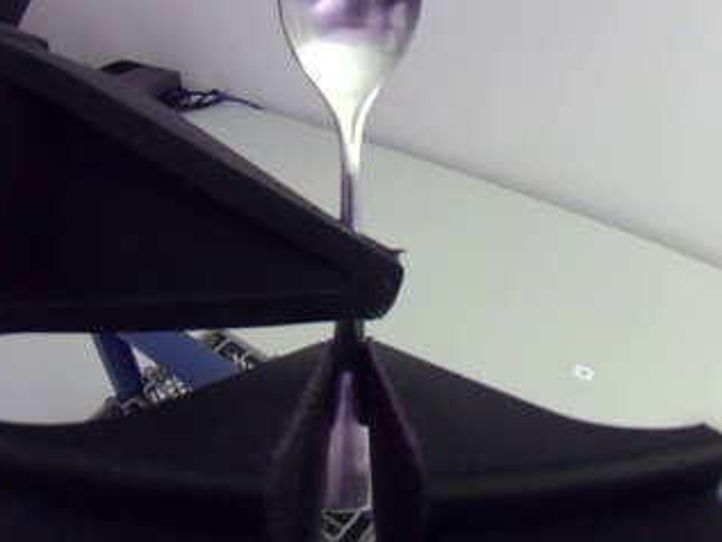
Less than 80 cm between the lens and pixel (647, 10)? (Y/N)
Y
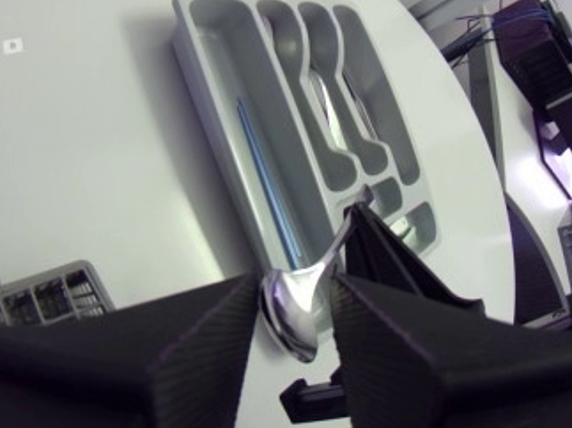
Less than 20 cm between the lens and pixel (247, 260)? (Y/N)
N
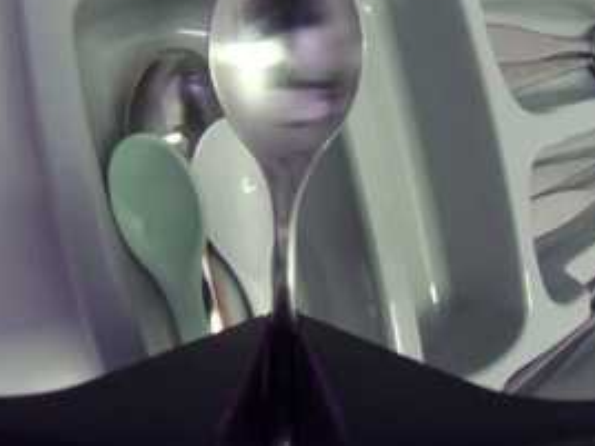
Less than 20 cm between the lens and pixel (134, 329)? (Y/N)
Y
